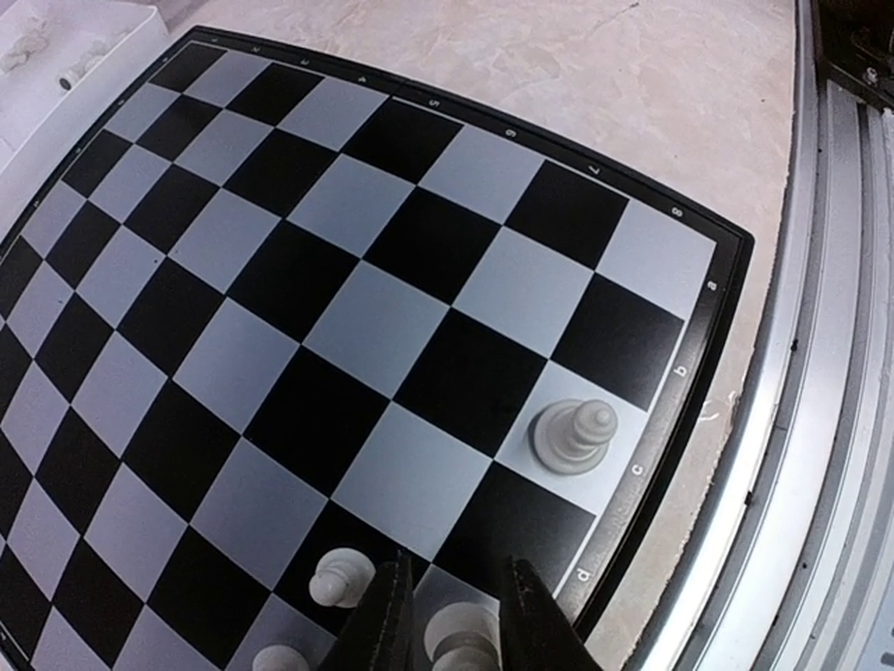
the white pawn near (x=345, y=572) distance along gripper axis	0.010 meters.
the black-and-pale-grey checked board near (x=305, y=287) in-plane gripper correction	0.044 meters to the left, 0.037 meters up.
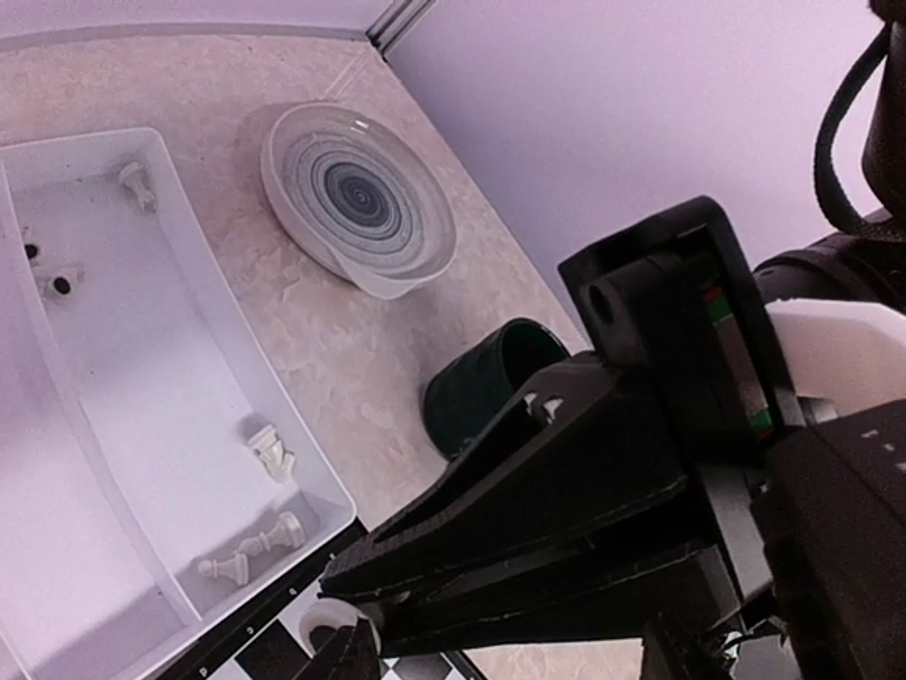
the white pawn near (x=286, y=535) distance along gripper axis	0.138 meters.
